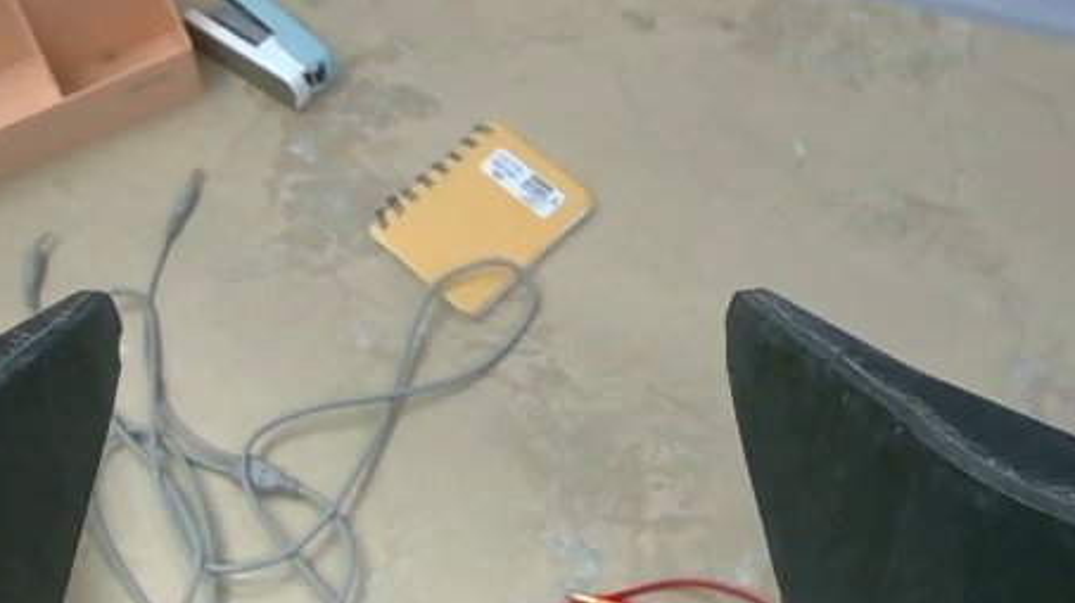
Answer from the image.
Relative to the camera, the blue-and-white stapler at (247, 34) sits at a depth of 65.2 cm.
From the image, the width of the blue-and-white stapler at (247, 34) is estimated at 5.0 cm.
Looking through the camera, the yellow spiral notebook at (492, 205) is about 58.8 cm away.
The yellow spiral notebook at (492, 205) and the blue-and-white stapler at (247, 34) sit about 19.6 cm from each other.
